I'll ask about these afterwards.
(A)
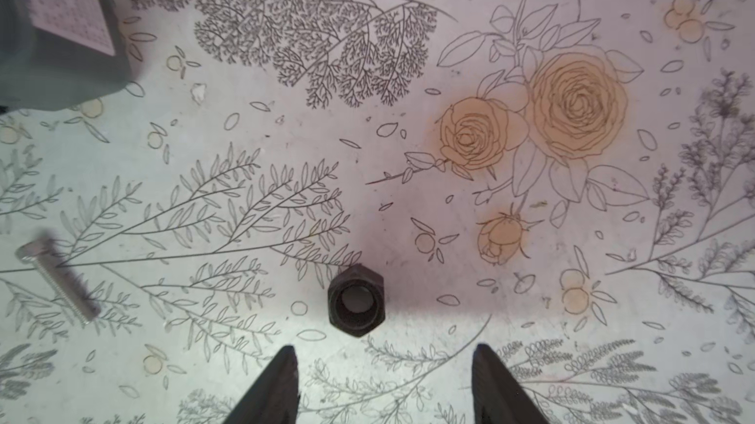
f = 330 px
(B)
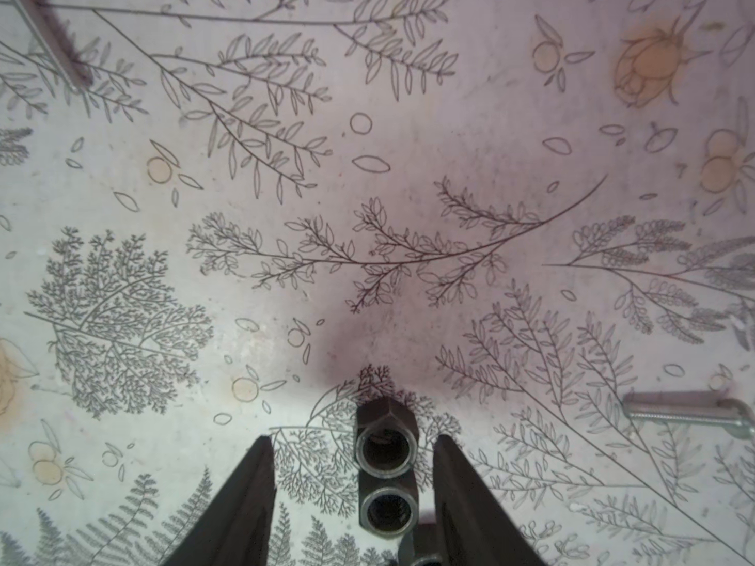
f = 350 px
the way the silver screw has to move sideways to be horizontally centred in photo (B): left.
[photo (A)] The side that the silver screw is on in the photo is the left.
